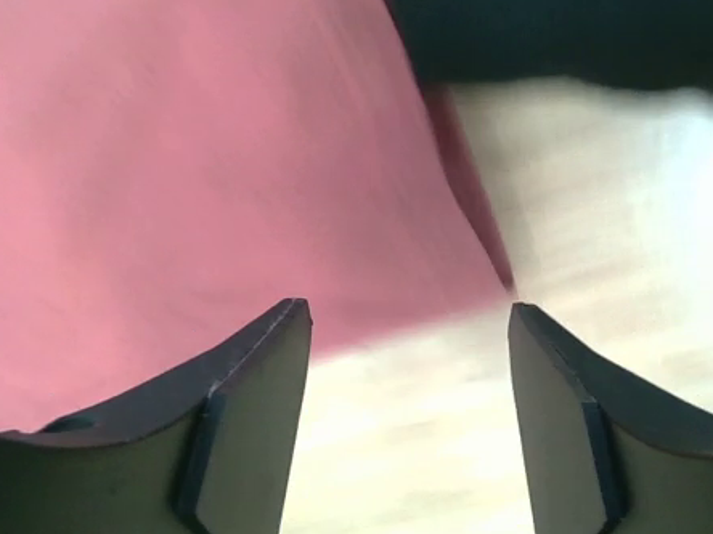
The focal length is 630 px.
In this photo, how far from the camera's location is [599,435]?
0.248 ft

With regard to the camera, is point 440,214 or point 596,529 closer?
point 596,529

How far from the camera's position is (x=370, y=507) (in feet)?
0.774

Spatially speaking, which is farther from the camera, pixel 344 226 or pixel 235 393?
pixel 344 226

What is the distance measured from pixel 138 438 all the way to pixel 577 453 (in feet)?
0.184

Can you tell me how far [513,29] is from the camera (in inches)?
5.28

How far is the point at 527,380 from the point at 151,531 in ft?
0.257

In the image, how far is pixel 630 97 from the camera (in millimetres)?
170

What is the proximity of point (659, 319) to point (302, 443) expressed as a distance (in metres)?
0.132

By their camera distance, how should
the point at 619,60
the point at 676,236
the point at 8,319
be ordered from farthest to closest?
the point at 8,319 > the point at 676,236 > the point at 619,60

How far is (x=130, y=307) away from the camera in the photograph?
0.237m

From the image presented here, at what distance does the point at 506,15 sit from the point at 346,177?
0.081m

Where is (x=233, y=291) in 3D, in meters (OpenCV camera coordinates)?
(-0.042, 0.008, 0.224)

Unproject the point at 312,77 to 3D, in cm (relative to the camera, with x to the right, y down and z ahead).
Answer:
(-1.3, -5.9, 19.5)

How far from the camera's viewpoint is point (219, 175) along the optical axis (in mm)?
213

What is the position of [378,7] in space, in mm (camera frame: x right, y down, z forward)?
(6, -77, 183)

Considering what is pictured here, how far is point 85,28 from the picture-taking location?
211 millimetres

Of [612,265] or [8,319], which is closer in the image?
[612,265]

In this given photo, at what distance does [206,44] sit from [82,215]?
78mm

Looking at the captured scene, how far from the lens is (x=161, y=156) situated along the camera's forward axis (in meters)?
0.217

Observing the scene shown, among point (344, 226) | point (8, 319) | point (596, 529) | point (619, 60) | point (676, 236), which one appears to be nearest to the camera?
point (596, 529)

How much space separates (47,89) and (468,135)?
0.144 m

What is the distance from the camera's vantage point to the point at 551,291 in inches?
7.61
